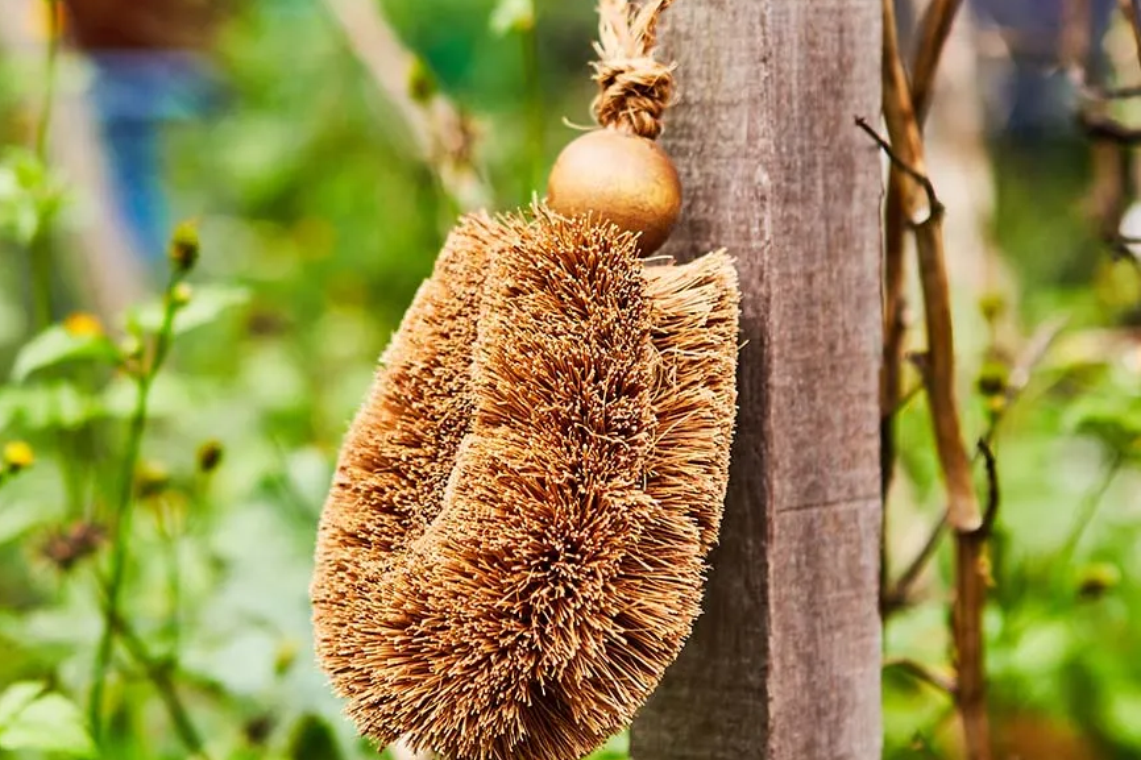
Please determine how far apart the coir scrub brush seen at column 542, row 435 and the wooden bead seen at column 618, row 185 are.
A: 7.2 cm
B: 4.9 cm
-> B
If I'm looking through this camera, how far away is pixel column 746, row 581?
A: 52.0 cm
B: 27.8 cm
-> A
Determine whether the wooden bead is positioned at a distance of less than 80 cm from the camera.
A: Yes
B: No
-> A
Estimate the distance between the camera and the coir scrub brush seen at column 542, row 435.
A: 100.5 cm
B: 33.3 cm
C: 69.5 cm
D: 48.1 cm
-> D
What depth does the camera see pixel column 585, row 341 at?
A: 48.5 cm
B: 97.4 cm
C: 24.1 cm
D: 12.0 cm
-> A
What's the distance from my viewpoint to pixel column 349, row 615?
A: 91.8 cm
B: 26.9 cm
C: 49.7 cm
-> C
